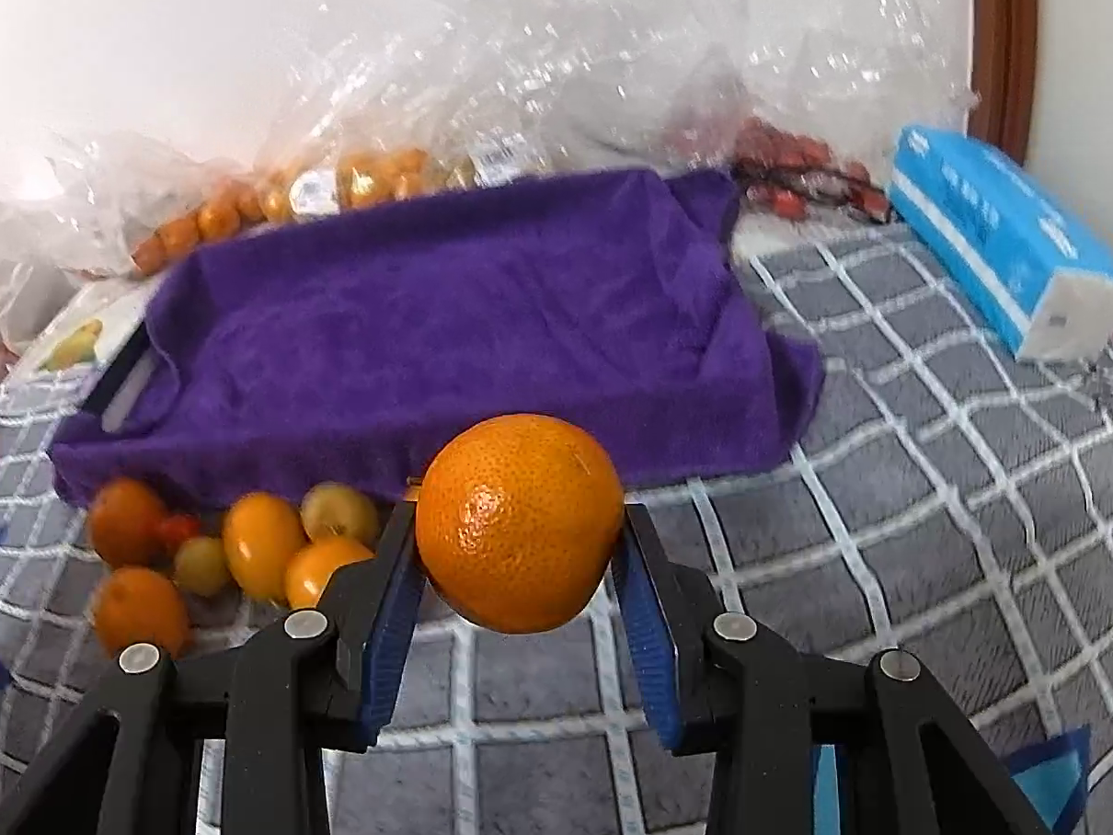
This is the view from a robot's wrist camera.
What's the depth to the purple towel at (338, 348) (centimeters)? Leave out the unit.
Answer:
28.8
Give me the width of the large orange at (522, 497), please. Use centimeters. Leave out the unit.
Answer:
3.7
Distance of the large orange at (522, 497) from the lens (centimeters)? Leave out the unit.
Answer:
9.2
